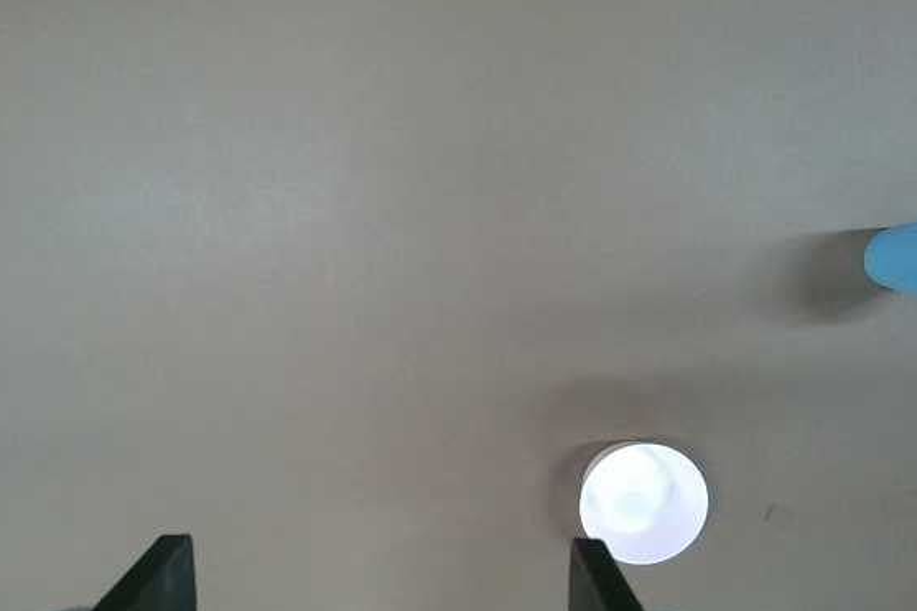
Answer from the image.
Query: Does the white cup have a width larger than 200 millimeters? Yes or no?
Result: No.
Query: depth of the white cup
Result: 635 millimeters.
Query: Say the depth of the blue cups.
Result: 521 millimeters.
